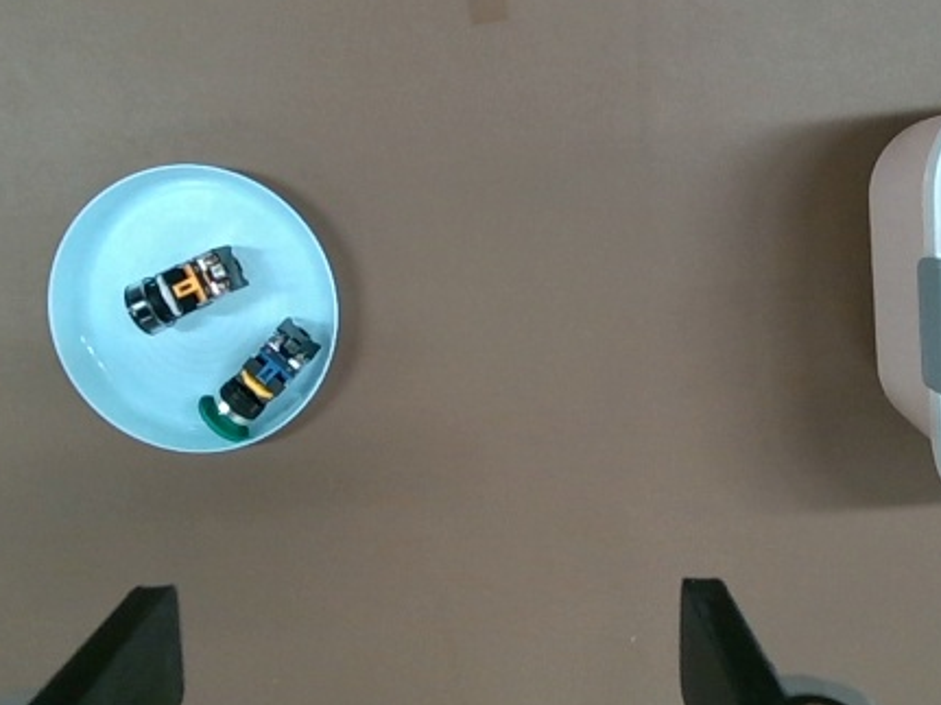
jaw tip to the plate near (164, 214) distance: 17.5 inches
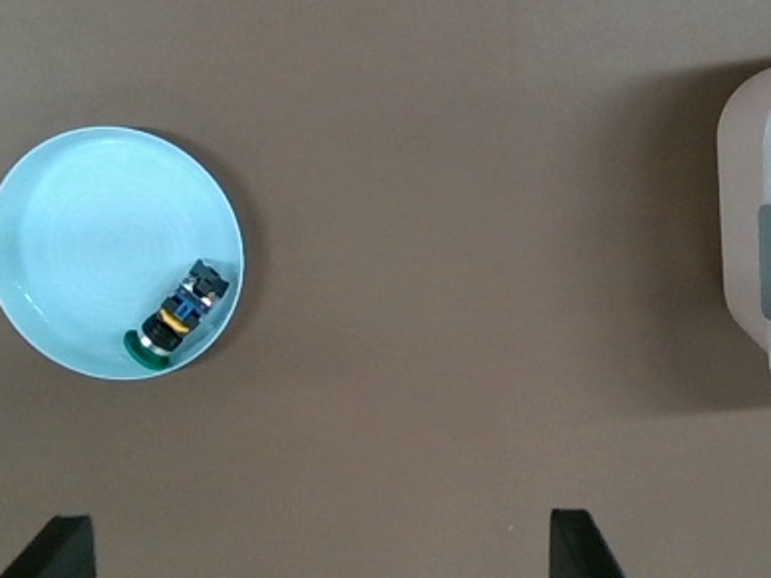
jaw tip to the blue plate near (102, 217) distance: 17.5 inches
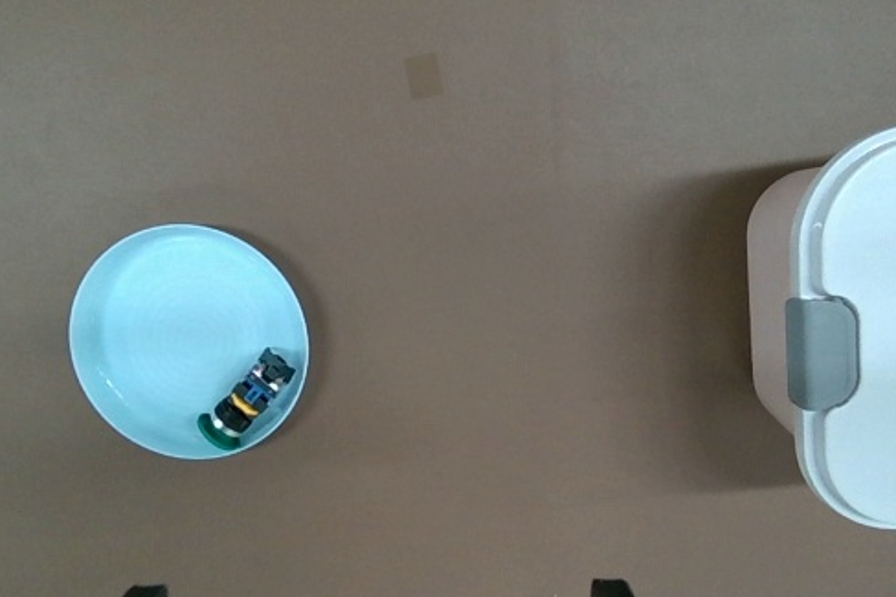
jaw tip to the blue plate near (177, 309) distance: 17.5 inches
